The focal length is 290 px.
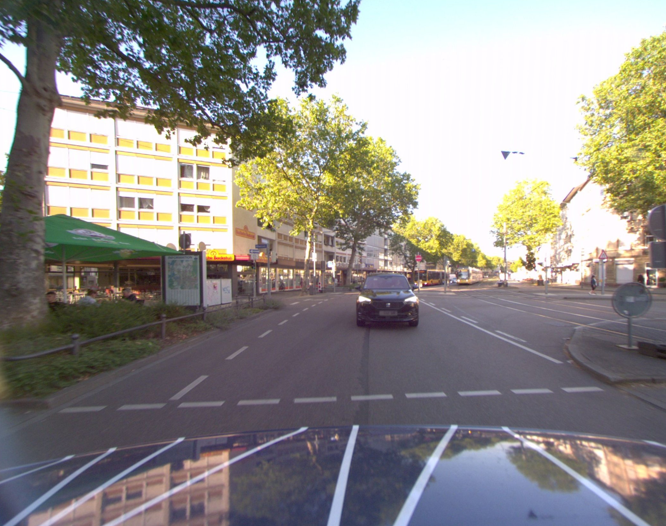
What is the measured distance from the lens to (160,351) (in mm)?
6387

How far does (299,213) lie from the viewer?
25.8 m

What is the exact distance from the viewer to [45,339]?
5297 mm

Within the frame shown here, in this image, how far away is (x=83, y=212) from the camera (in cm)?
2339

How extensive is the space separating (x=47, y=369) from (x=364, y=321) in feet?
19.9

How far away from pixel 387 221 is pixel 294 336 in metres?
38.5

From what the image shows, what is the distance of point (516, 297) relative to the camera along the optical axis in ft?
67.1

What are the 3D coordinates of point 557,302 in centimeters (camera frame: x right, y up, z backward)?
(1353, -239, -1625)

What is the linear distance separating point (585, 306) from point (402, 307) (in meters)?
13.1

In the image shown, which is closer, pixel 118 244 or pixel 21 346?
pixel 21 346

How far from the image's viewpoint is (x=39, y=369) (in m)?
4.39

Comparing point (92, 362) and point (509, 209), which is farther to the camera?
point (509, 209)

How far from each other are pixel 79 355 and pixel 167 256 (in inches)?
191

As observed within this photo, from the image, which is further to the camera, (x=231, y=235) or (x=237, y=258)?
(x=231, y=235)

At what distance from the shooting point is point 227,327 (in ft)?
29.0

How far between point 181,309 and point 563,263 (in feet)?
207

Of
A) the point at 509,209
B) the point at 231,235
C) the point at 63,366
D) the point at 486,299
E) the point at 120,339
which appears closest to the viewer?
the point at 63,366

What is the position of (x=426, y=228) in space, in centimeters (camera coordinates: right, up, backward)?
(2255, 806, -6802)

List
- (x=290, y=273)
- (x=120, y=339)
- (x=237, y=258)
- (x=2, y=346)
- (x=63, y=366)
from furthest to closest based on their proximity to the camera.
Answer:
(x=290, y=273)
(x=237, y=258)
(x=120, y=339)
(x=2, y=346)
(x=63, y=366)

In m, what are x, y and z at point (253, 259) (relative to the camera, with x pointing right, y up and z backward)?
(-5.95, 0.22, -23.03)

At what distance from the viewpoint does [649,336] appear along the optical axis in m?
7.07

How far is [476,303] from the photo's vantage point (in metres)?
16.8

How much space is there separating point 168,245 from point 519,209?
165 ft
